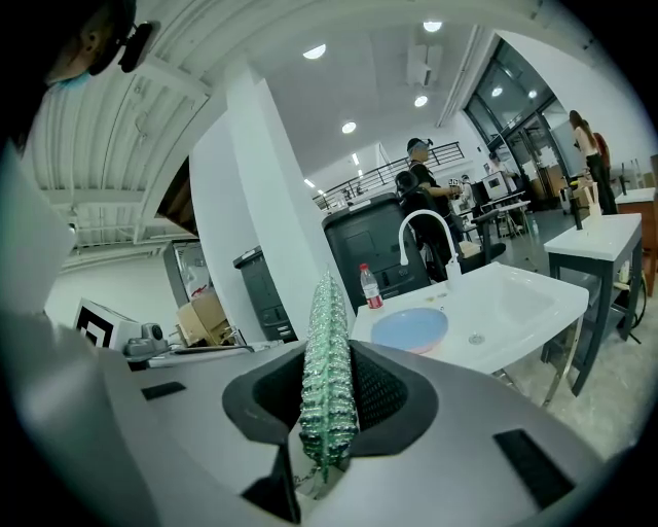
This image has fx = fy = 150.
which of the spot at pixel (x=431, y=305) and the spot at pixel (x=364, y=139) does the camera see from farther away spot at pixel (x=364, y=139)
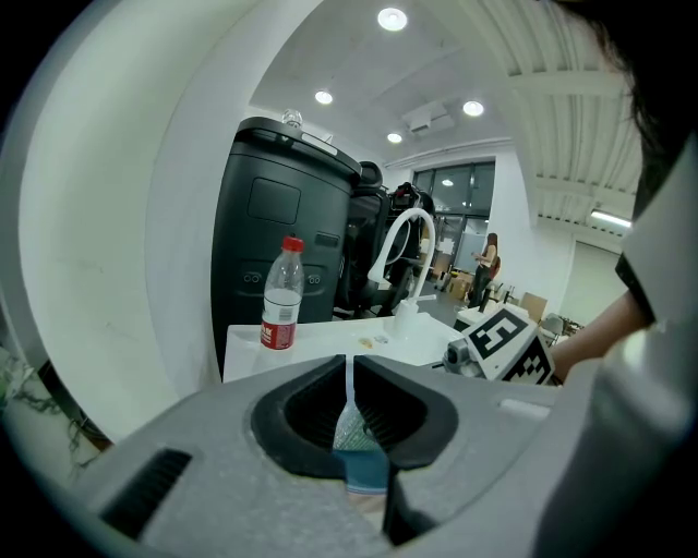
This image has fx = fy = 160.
which of the spot at pixel (x=290, y=202) and the spot at pixel (x=417, y=133) does the camera see from farther away spot at pixel (x=417, y=133)
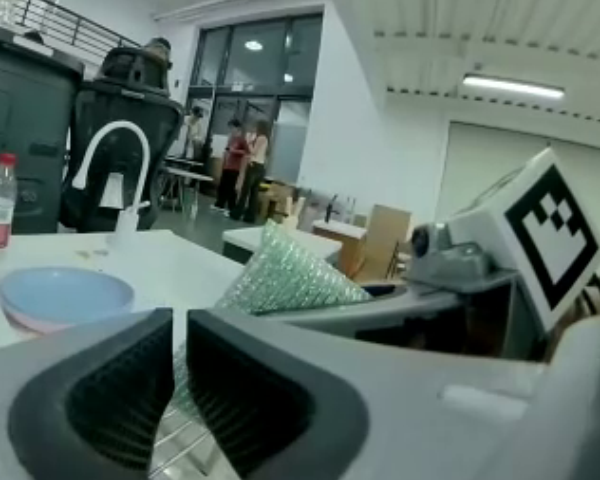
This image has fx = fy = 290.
which of the spot at pixel (x=407, y=18) and the spot at pixel (x=243, y=302) does the camera see from farther away spot at pixel (x=407, y=18)
